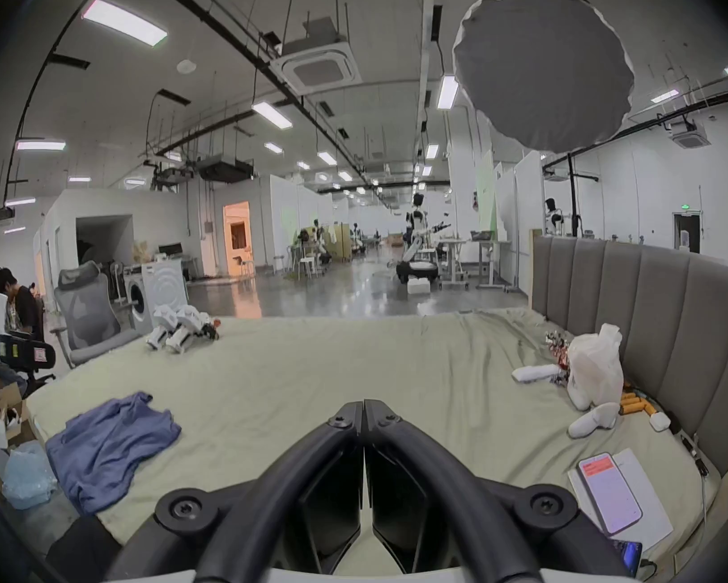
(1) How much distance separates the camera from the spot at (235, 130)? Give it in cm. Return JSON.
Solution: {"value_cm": 597.2}
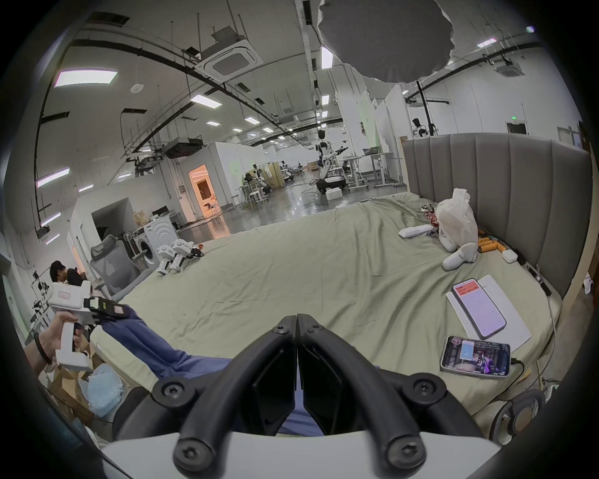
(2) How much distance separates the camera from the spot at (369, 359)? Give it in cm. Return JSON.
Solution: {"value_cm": 25.6}
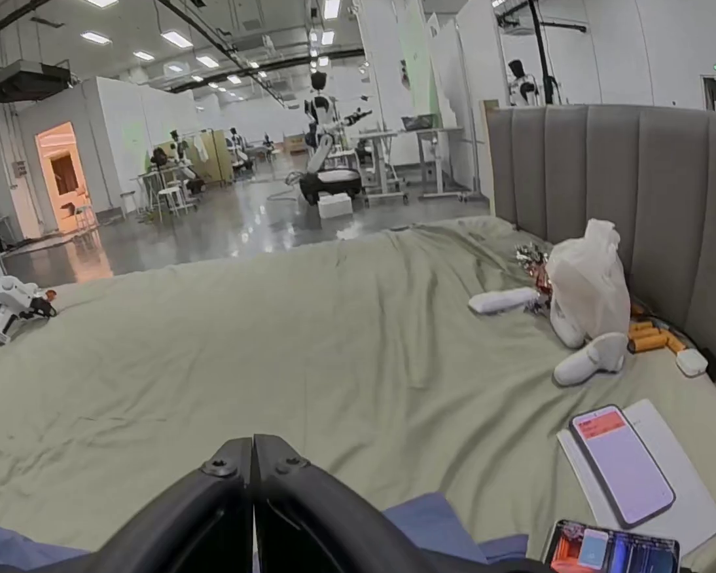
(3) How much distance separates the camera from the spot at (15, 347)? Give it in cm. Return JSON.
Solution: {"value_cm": 66.9}
